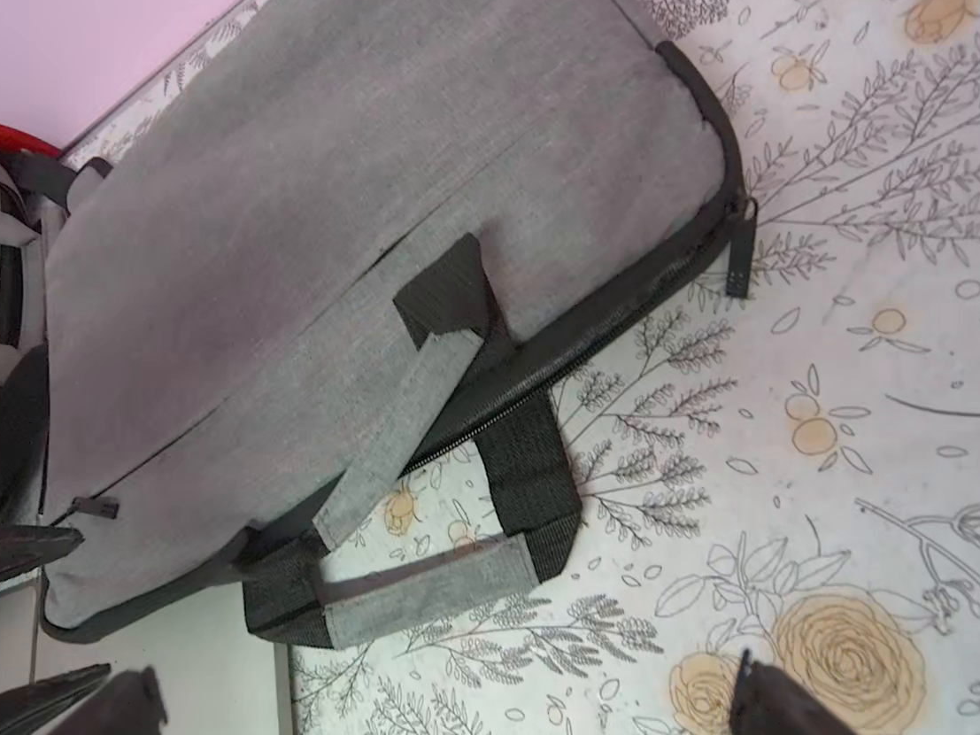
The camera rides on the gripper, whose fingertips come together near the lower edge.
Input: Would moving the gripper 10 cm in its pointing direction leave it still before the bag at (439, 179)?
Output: yes
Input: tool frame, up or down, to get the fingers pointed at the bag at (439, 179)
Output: up
